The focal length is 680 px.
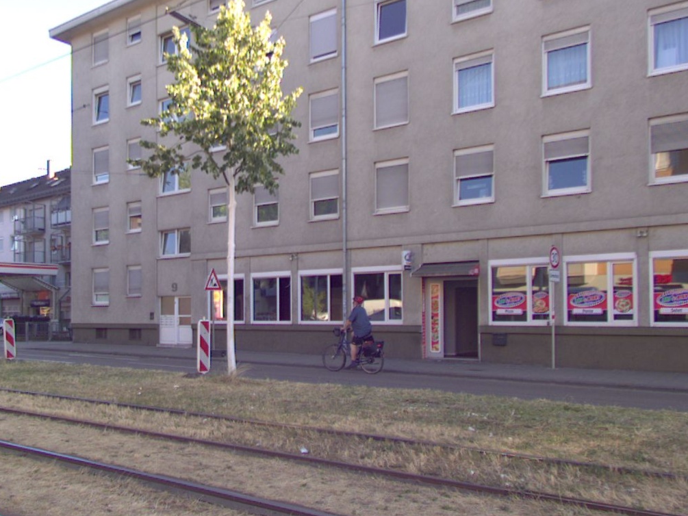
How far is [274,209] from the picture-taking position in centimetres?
2824

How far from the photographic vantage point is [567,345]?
19779 mm

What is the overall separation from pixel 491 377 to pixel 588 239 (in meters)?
4.87

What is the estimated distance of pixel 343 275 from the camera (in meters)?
23.3

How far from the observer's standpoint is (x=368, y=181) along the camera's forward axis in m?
23.0

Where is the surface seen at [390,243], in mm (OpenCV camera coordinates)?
(1403, -420, 22390)

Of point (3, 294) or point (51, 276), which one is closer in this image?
point (51, 276)

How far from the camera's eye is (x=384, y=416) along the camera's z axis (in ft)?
29.9

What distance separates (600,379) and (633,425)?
891 centimetres

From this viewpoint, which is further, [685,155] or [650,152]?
[685,155]

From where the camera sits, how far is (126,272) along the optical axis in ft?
94.0

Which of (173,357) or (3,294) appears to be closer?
(173,357)

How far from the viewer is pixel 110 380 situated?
13.3 m

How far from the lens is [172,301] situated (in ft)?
93.7

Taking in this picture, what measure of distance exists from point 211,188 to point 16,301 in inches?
1628

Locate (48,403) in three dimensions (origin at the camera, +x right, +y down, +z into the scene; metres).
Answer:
(-4.81, 2.30, 10.44)

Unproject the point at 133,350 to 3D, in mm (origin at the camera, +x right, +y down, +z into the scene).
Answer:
(-8483, 3627, 26670)

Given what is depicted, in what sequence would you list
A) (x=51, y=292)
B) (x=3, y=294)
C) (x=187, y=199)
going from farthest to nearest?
(x=3, y=294), (x=51, y=292), (x=187, y=199)

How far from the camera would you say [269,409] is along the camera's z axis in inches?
385

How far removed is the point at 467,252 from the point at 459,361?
3.18 metres

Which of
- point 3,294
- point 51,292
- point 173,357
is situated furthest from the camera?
point 3,294

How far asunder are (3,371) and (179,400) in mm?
7057

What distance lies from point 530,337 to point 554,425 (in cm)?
1199
